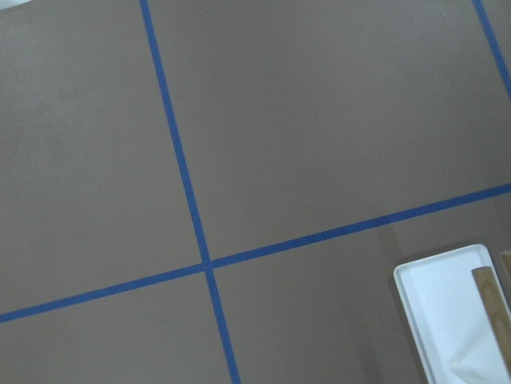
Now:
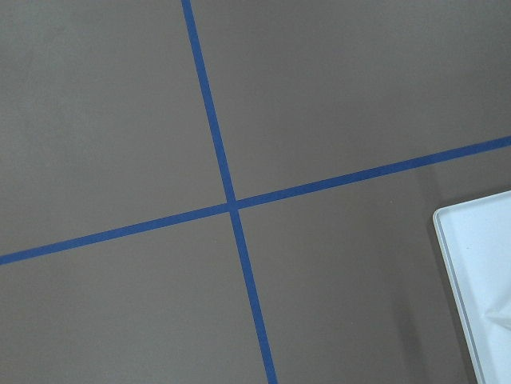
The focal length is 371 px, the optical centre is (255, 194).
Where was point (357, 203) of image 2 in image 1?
[323, 261]
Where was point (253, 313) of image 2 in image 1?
[228, 368]
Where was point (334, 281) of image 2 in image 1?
[303, 335]
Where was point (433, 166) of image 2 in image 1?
[391, 225]
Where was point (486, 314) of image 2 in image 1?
[448, 365]
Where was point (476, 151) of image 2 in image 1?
[431, 210]
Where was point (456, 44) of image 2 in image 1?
[408, 112]
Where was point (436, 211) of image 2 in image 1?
[396, 268]
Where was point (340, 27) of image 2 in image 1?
[302, 99]
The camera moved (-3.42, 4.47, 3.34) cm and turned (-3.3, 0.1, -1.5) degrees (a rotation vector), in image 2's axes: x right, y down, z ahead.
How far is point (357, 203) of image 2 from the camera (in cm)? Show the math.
In image 1: (323, 261)
Lens distortion: small
Corrected for the turn = (323, 261) rotated by (3.3, -0.1, 1.5) degrees = (320, 241)
Shift in y = 241 − 203 = 38 px
Pixels from centre = 241 − 194 = 47 px
Depth = (focal length × move down − pixels from centre × move ahead) ÷ shift = (371 × 4.47 − 47 × 3.34) ÷ 38 = (1658.37 − 156.98) ÷ 38 = 1501.39 ÷ 38 = 39.5 cm
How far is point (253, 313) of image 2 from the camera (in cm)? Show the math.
In image 1: (228, 368)
Lens distortion: small
Corrected for the turn = (228, 368) rotated by (3.3, -0.1, 1.5) degrees = (224, 342)
Shift in x = 224 − 253 = -29 px
Pixels from centre = 224 − 255 = -31 px
Depth = (focal length × move right − pixels from centre × move ahead) ÷ shift = (371 × (-3.42) − (-31) × 3.34) ÷ (-29) = (-1268.82 − (-103.54)) ÷ (-29) = -1165.28 ÷ (-29) = 40.2 cm
